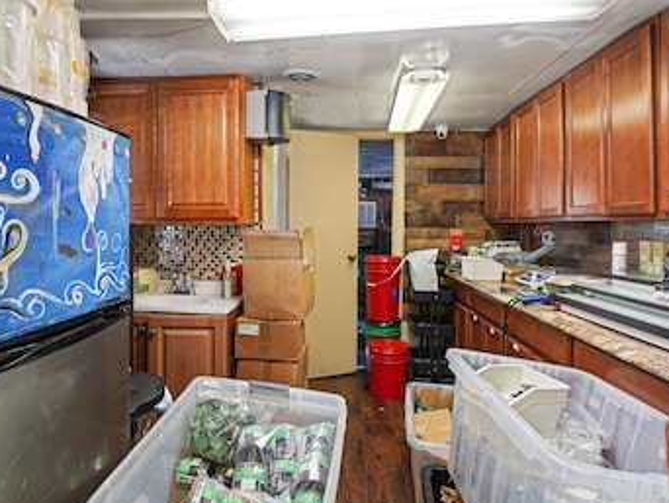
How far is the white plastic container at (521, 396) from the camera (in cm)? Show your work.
Opposite edges: (484, 365), (555, 432)
Physical span ~ 26.9 cm
Apparent span = sqrt((555 - 484)**2 + (432 - 365)**2) = 98 px
Focal length ~ 410 px
Distance = focal length * physical span / apparent span = 410 * 26.9 / 98 = 112.5 cm
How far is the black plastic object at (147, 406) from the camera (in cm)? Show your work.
Opposite edges: (139, 371), (137, 441)
Physical span ~ 27.5 cm
Apparent span = sqrt((139 - 137)**2 + (441 - 371)**2) = 70 px
Distance = focal length * physical span / apparent span = 410 * 27.5 / 70 = 161.1 cm
